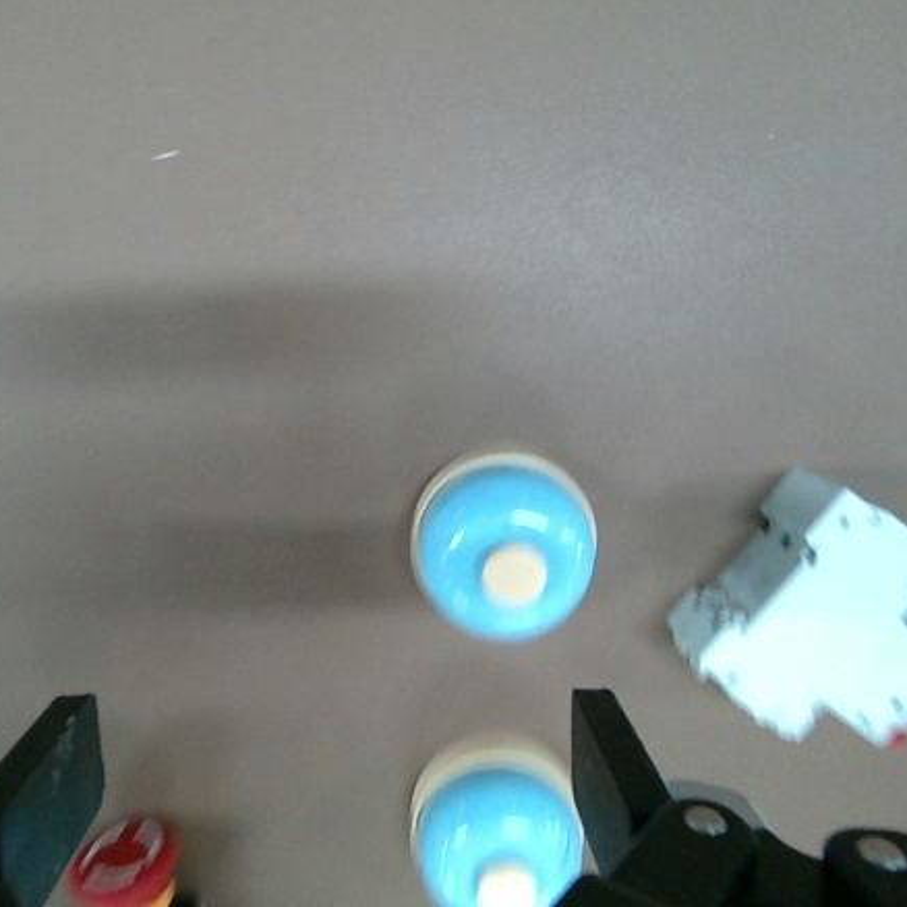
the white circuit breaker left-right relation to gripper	Right.
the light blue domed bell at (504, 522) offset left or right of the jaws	Right by 0.05 m.
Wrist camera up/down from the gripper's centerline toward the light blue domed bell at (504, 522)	Up.
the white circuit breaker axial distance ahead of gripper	0.09 m.
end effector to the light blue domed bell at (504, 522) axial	0.09 m.
